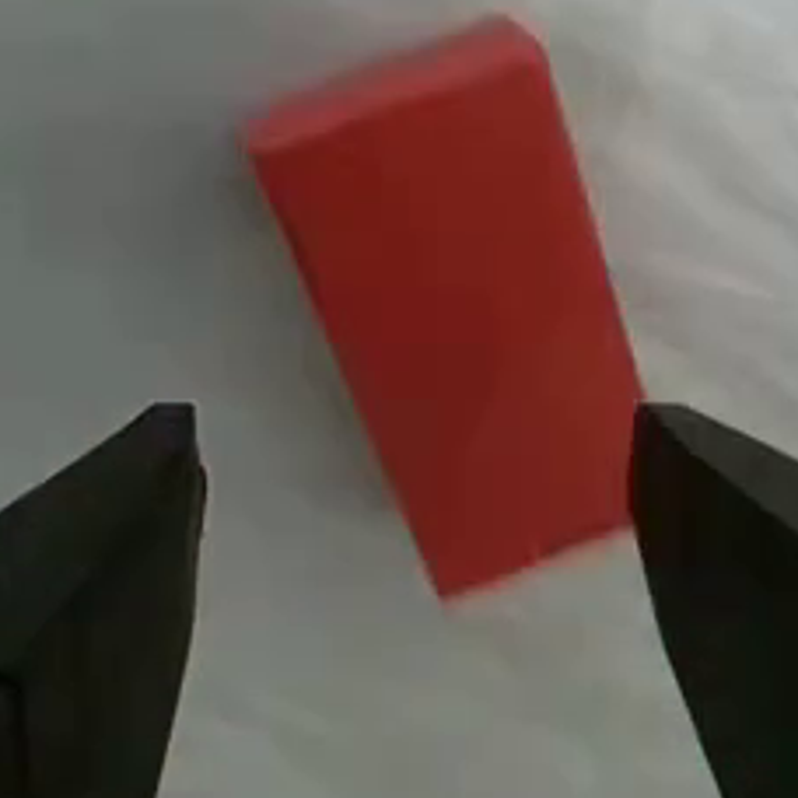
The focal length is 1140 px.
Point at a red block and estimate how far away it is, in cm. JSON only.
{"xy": [414, 159], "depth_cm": 11.5}
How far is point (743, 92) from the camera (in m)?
0.132
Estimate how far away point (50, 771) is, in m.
0.064
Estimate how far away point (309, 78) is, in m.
0.127
